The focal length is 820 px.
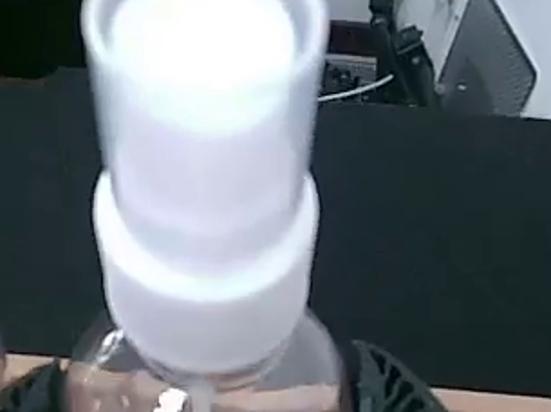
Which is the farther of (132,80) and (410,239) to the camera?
(410,239)

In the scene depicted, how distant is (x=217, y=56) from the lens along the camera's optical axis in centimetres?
8.2

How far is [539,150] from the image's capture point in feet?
0.981

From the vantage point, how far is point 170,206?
0.283 ft

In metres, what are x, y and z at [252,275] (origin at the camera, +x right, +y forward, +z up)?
(-0.003, 0.094, -0.008)

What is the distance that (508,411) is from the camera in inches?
6.32

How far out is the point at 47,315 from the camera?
22.4cm

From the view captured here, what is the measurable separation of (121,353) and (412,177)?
18.5cm

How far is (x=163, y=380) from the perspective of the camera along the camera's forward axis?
0.354ft

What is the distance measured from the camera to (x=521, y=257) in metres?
0.261

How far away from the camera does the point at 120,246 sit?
9.3 cm

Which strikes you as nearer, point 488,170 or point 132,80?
point 132,80

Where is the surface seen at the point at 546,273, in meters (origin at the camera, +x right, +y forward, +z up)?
(0.084, 0.257, -0.021)

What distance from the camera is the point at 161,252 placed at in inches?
3.58

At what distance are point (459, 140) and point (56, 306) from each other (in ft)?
0.509

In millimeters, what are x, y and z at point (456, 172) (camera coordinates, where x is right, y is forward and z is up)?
(62, 287, 11)

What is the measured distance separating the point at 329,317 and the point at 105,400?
0.129 meters

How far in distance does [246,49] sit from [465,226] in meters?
0.197

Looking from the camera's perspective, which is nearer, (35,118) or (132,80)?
(132,80)

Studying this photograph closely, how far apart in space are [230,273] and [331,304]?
14.8 cm

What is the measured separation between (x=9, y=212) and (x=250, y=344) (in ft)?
0.551
